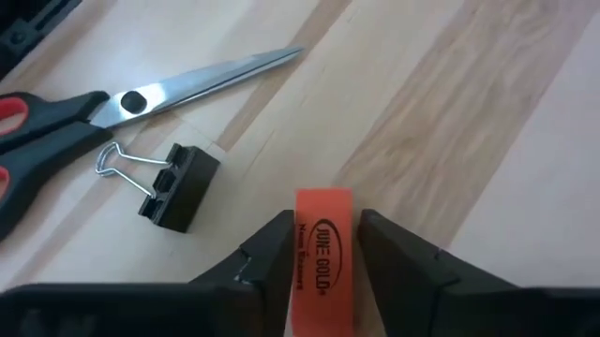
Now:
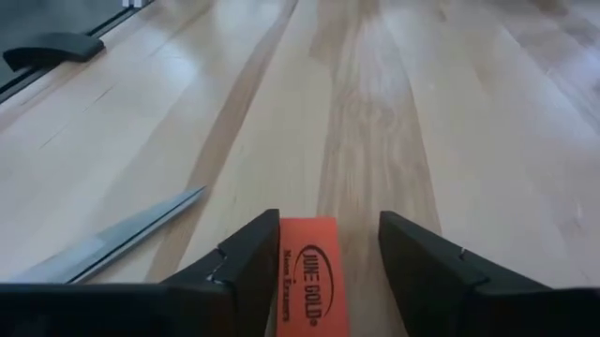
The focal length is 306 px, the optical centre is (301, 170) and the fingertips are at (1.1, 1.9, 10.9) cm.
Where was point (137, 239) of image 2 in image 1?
[236, 80]
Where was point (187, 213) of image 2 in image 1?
[282, 68]
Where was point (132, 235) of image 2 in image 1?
[234, 76]
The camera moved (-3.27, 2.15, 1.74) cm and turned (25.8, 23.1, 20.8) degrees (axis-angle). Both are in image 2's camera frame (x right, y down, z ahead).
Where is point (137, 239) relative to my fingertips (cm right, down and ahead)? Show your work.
In image 1: (236, 80)
Lens distortion: small
Corrected for the turn = (236, 80) rotated by (-25.8, -23.1, -20.8) degrees = (81, 277)
Shift in x = 81 - 137 = -56 px
Pixels from centre = 81 - 301 = -220 px
Depth = (focal length * move right - pixels from centre * move ahead) / shift = (306 * (-3.27) - (-220) * 1.74) / (-56) = (-1000.62 - (-382.8)) / (-56) = -617.82 / (-56) = 11.0 cm
Right of the camera = (x - centre x) * depth / focal length = (137 - 301) * 11.0 / 306 = -5.9 cm
Down from the camera = (y - centre y) * depth / focal length = (239 - 170) * 11.0 / 306 = 2.5 cm
From the fingertips = (right, down, depth) - fingertips = (-5.9, 2.5, 11.0) - (1.1, 1.9, 10.9) = (-7.0, 0.6, 0.1) cm
Between the fingers? no
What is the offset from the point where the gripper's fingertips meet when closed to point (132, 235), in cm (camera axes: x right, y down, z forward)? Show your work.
In image 1: (234, 76)
Lens distortion: small
Corrected for the turn = (234, 76) rotated by (-25.8, -23.1, -20.8) degrees = (77, 273)
Shift in x = 77 - 132 = -55 px
Pixels from centre = 77 - 301 = -224 px
Depth = (focal length * move right - pixels from centre * move ahead) / shift = (306 * (-3.27) - (-224) * 1.74) / (-55) = (-1000.62 - (-389.76)) / (-55) = -610.86 / (-55) = 11.1 cm
Right of the camera = (x - centre x) * depth / focal length = (132 - 301) * 11.1 / 306 = -6.1 cm
Down from the camera = (y - centre y) * depth / focal length = (235 - 170) * 11.1 / 306 = 2.4 cm
From the fingertips = (right, down, depth) - fingertips = (-6.1, 2.4, 11.1) - (1.1, 1.9, 10.9) = (-7.2, 0.5, 0.2) cm
Between the fingers? no
